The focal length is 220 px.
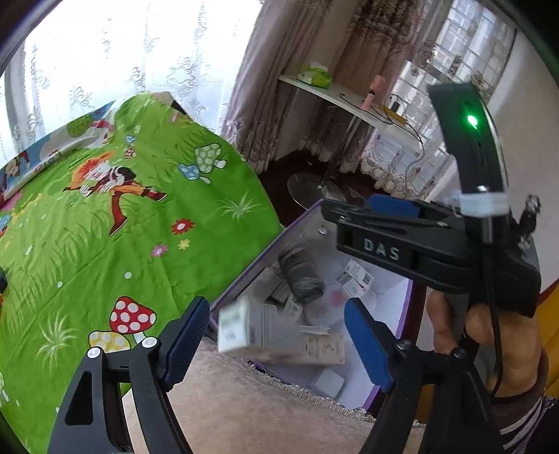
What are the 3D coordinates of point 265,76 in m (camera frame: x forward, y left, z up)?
(0.687, 0.041, 0.671)

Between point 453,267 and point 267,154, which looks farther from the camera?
point 267,154

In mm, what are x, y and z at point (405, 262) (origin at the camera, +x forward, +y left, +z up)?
(87, -60, -10)

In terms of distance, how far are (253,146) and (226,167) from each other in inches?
29.70

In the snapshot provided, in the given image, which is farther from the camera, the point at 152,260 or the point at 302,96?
the point at 302,96

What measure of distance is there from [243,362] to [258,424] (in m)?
0.099

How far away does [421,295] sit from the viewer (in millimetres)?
1087

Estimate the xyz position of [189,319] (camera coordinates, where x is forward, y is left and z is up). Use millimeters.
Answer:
(90, 40, -36)

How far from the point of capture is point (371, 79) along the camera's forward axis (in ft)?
3.155

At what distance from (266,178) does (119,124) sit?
3.511 ft

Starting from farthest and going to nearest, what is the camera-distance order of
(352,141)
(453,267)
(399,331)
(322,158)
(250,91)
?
(322,158)
(352,141)
(250,91)
(399,331)
(453,267)

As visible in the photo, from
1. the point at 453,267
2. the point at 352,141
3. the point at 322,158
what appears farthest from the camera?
the point at 322,158

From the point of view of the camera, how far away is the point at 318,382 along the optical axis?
0.922 ft

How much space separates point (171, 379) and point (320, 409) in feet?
0.529

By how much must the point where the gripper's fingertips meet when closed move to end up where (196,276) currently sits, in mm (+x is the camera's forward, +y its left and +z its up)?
(126, 100, -8)

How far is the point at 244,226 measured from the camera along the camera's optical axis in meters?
0.321

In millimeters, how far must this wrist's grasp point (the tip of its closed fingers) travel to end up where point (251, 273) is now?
165

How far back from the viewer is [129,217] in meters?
0.276

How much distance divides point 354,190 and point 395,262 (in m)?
1.741

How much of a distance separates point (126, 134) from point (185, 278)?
35.4 cm

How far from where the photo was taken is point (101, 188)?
0.291m

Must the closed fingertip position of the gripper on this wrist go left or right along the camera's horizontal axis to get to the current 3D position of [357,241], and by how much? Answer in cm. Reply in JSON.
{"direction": "right", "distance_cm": 4.4}

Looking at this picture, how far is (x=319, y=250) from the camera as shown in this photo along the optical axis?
0.466 m

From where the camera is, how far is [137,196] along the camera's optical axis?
0.303 metres

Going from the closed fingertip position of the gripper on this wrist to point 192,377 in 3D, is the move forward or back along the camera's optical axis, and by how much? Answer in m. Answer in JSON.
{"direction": "forward", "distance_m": 0.025}

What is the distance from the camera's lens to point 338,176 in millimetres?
1657

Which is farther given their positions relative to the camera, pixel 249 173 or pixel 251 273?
pixel 249 173
